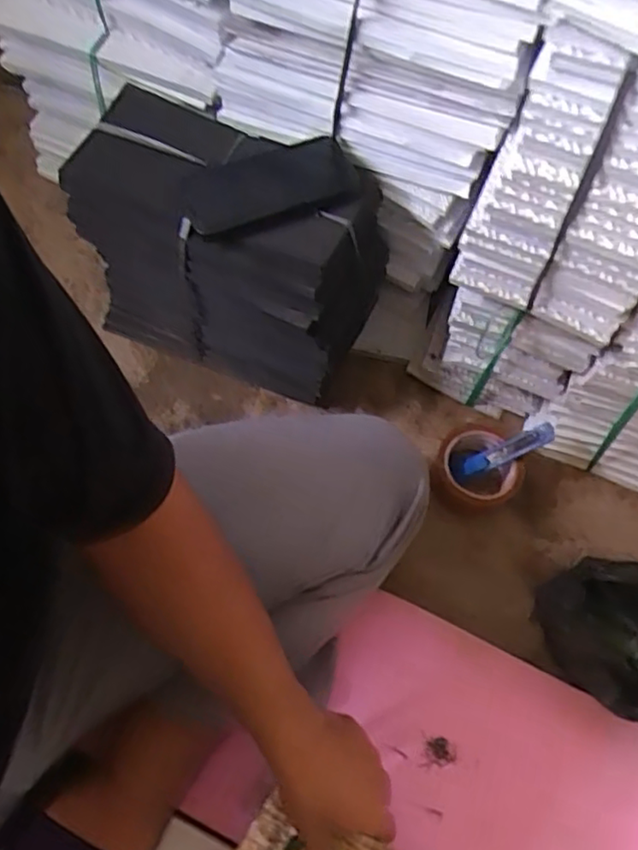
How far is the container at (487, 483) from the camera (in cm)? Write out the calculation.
Edge pixels: (432, 467), (523, 467)
Actual size ≈ 10.8 cm
Apparent size = 523 - 432 = 91 px
Focal length ≈ 660 px
Distance = focal length × actual size / apparent size = 660 × 10.8 / 91 = 78.3 cm
